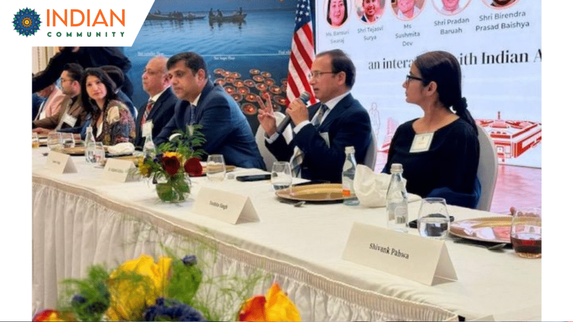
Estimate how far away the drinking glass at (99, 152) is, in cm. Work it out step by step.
Edges: (99, 141), (100, 164)
Actual size ~ 11.4 cm
Size in the image = sqrt((100 - 99)**2 + (164 - 141)**2) = 23 px
Focal length ~ 730 px
Depth = focal length * actual size / size in the image = 730 * 11.4 / 23 = 361.8 cm
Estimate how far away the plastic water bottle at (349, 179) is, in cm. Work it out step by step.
Edges: (347, 146), (351, 206)
Actual size ~ 18.8 cm
Size in the image = sqrt((351 - 347)**2 + (206 - 146)**2) = 60 px
Depth = focal length * actual size / size in the image = 730 * 18.8 / 60 = 228.7 cm
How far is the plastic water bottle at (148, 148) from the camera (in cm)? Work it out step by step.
Edges: (150, 135), (153, 158)
Actual size ~ 10.3 cm
Size in the image = sqrt((153 - 150)**2 + (158 - 135)**2) = 23 px
Depth = focal length * actual size / size in the image = 730 * 10.3 / 23 = 326.9 cm
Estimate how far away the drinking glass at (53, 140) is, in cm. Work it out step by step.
Edges: (54, 131), (54, 150)
Actual size ~ 11.2 cm
Size in the image = 150 - 131 = 19 px
Depth = focal length * actual size / size in the image = 730 * 11.2 / 19 = 430.3 cm
